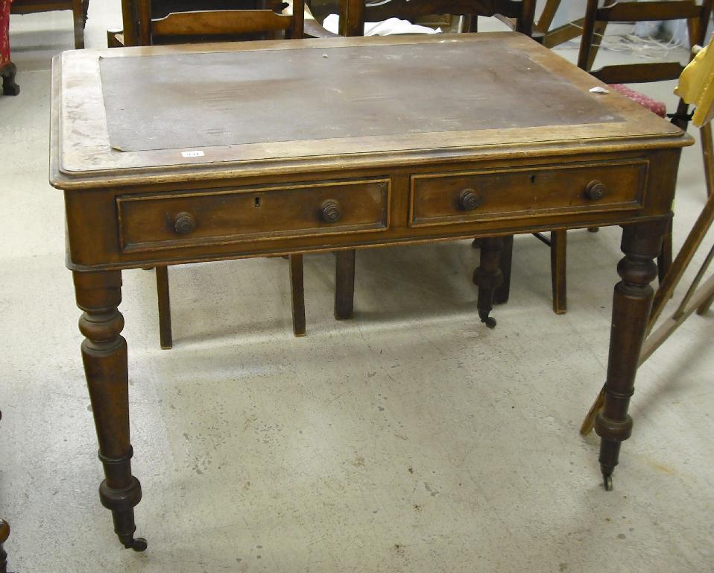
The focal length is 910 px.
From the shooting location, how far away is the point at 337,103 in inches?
78.6

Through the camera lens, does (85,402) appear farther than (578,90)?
Yes

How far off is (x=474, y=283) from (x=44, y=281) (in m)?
1.44

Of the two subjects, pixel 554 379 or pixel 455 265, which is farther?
pixel 455 265

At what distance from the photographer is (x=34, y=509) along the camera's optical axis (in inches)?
83.7

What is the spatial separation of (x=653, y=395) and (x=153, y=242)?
1569 millimetres

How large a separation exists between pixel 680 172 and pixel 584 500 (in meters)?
2.25

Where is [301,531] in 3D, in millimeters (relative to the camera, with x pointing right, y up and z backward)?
(-128, -564, -2086)

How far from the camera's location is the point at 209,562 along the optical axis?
200 centimetres

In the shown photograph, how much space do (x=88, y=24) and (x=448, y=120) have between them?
15.2 feet

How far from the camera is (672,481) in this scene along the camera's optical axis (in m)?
2.27

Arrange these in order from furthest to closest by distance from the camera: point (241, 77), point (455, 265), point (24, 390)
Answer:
point (455, 265)
point (24, 390)
point (241, 77)

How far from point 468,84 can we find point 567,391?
0.96 m

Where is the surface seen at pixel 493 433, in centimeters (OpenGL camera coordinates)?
(36, -39, -242)

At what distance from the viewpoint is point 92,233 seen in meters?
1.65

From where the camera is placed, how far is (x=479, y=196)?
71.8 inches

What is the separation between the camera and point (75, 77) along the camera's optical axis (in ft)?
6.83

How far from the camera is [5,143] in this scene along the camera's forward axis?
4121mm

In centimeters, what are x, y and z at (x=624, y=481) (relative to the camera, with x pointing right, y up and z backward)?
(67, -49, -227)

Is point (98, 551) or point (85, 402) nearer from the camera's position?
point (98, 551)

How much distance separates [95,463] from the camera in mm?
2277

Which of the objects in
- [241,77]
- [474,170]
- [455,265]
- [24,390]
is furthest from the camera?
[455,265]

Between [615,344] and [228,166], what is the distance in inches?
39.6
